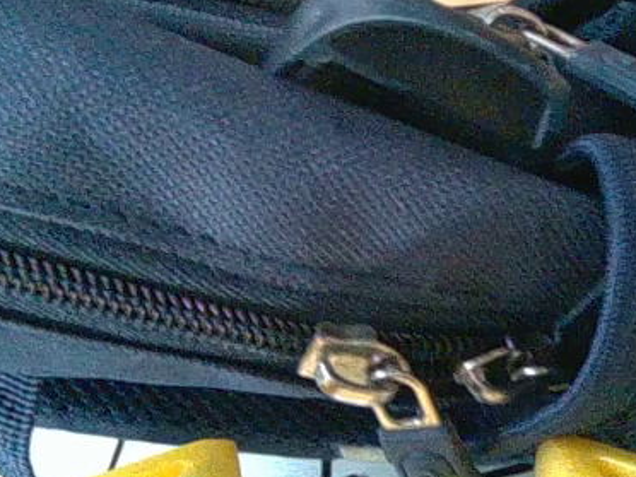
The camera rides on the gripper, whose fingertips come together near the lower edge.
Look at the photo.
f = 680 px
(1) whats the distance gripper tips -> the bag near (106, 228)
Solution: It's 4.9 centimeters.
